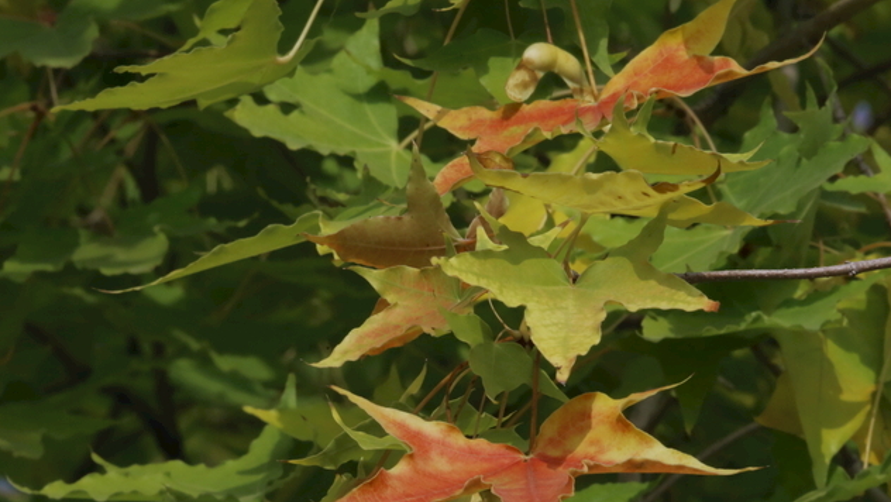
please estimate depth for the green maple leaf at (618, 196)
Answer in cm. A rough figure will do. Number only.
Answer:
38
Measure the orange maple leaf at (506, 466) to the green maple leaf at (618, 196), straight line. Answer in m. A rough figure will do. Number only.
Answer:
0.06
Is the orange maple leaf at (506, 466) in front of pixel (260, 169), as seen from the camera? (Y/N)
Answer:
Y
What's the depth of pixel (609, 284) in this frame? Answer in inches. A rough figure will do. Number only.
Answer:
15
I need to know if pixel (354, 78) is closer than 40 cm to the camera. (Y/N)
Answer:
N
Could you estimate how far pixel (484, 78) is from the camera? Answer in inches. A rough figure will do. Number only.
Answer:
20
